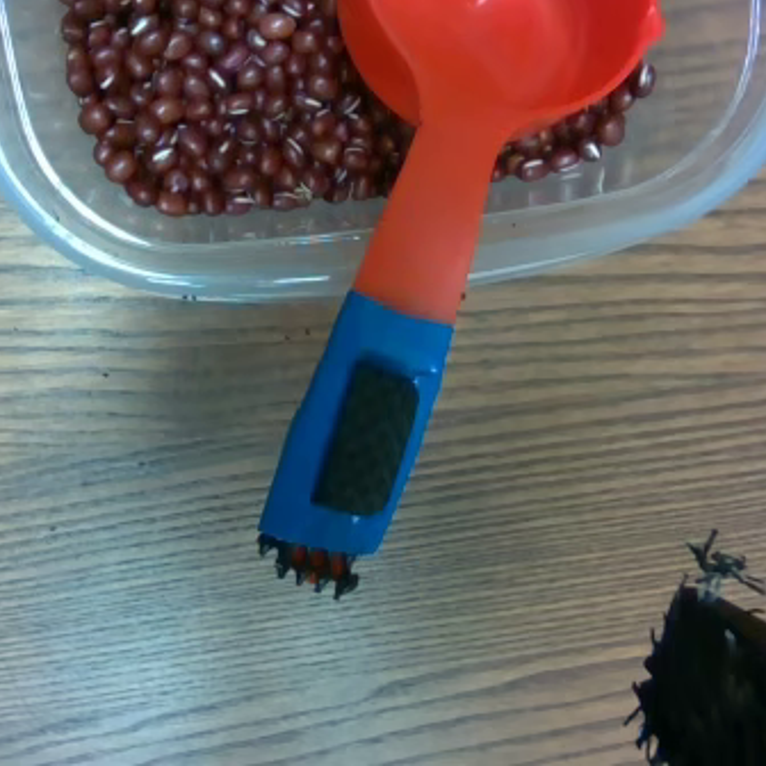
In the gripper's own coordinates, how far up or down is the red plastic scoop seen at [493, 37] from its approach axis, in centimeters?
6.7cm up.
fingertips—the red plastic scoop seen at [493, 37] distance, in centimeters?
11.2cm.
